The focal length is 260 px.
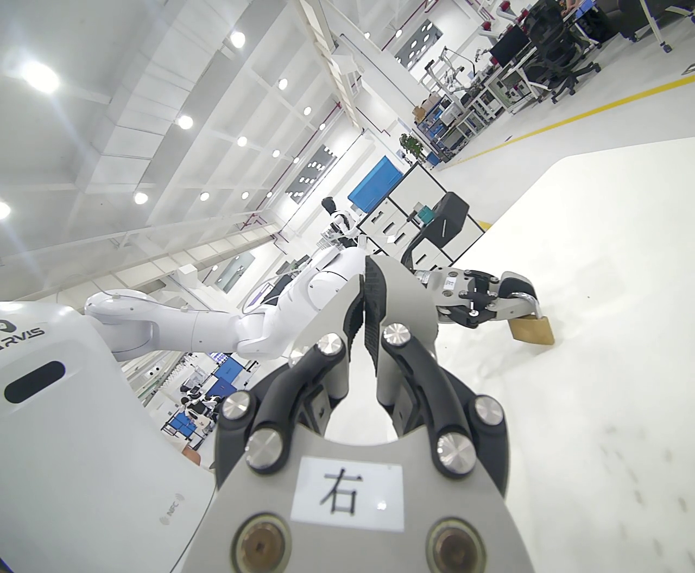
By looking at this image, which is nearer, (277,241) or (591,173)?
(591,173)

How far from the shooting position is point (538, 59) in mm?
3109

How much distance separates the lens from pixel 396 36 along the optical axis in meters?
5.093

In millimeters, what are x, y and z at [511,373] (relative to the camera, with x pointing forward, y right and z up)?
(295, 181, -120)

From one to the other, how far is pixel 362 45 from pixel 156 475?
217.45 inches

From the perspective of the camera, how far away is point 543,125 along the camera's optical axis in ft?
9.498

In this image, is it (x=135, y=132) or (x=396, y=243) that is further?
(x=135, y=132)

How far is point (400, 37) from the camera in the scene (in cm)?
513.9

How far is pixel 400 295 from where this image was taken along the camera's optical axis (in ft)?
0.327

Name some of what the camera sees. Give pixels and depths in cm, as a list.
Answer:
- small brass padlock [529, 328]: 28.4 cm

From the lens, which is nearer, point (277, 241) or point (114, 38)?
point (114, 38)

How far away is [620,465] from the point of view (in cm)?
16.1

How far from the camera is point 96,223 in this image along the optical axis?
3178mm

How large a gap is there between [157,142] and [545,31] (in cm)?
486.2

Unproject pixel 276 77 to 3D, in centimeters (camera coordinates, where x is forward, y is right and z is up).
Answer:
(398.1, -121.7, 298.5)

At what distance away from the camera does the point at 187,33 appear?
2.443 meters

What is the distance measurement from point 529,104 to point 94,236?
651.2cm

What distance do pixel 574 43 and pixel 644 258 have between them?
4381mm
